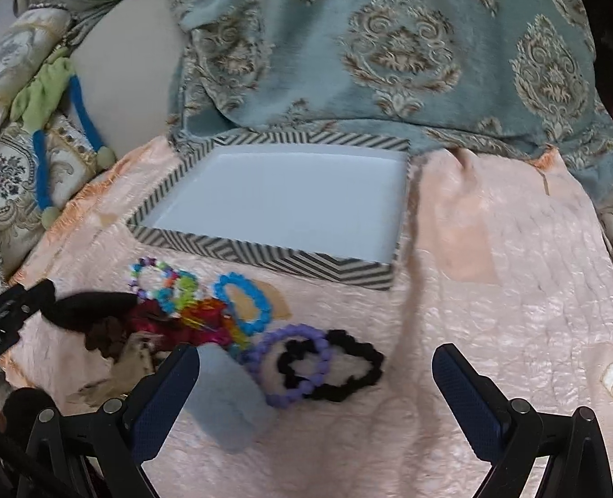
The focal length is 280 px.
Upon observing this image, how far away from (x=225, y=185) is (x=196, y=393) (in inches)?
12.00

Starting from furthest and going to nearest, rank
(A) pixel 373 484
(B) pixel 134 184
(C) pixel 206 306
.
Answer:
(B) pixel 134 184 > (C) pixel 206 306 > (A) pixel 373 484

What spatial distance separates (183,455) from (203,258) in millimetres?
202

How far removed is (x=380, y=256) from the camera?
25.4 centimetres

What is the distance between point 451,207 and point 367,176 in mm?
114

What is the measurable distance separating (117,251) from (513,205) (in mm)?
537

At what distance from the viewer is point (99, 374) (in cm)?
20.0

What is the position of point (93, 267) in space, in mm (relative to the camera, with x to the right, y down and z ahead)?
(-291, 20, 295)

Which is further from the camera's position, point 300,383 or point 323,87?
point 323,87

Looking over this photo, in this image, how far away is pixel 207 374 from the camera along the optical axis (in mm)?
158

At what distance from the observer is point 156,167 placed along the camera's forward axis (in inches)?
19.84

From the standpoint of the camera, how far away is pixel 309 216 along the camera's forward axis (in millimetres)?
308

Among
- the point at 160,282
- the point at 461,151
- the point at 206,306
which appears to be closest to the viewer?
the point at 206,306

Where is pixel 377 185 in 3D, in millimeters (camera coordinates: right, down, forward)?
(88, -79, 331)

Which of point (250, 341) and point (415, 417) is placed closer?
point (415, 417)

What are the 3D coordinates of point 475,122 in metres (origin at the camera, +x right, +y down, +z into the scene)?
(0.278, -0.218, 0.365)

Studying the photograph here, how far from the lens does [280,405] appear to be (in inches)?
6.64

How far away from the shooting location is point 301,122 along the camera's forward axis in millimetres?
446

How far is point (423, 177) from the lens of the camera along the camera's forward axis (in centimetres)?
28.9

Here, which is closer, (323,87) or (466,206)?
(466,206)

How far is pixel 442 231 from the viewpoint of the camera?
0.863 feet

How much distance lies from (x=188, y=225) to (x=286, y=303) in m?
0.187

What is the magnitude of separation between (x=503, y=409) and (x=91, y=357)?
1.105ft
